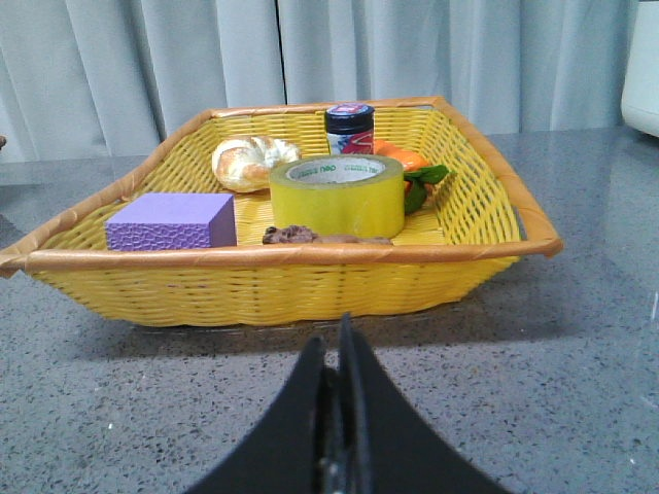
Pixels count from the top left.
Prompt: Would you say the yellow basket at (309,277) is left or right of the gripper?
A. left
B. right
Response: A. left

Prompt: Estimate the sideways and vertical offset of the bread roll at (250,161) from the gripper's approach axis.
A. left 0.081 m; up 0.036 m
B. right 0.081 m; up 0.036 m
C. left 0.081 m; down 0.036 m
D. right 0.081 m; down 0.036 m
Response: C. left 0.081 m; down 0.036 m

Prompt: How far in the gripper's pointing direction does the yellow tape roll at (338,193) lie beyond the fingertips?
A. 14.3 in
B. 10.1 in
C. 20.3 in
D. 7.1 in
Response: B. 10.1 in

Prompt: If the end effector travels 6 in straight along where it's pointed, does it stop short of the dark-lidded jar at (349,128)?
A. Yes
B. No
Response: A. Yes

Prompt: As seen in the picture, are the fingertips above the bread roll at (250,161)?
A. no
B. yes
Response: A. no

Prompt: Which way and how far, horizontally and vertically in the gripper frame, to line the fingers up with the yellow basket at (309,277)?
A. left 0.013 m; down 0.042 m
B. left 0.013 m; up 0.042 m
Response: A. left 0.013 m; down 0.042 m

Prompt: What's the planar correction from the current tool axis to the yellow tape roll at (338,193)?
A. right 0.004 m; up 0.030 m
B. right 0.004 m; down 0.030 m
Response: B. right 0.004 m; down 0.030 m

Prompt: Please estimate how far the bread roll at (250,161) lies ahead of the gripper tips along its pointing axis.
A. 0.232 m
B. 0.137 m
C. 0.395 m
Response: C. 0.395 m

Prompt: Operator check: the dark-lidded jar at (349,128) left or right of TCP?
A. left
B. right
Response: B. right

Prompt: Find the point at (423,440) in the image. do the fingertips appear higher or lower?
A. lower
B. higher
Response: B. higher

